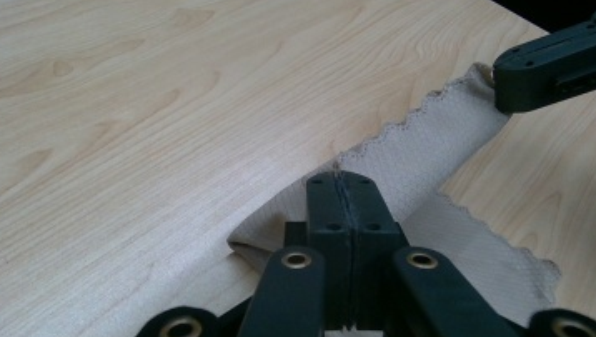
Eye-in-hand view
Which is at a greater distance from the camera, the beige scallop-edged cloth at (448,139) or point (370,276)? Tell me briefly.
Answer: The beige scallop-edged cloth at (448,139).
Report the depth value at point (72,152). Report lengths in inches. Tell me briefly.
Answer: Approximately 7.9 inches.
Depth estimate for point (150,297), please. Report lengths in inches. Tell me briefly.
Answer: Close to 6.4 inches.
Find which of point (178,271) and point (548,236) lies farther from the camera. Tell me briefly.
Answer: Point (548,236).
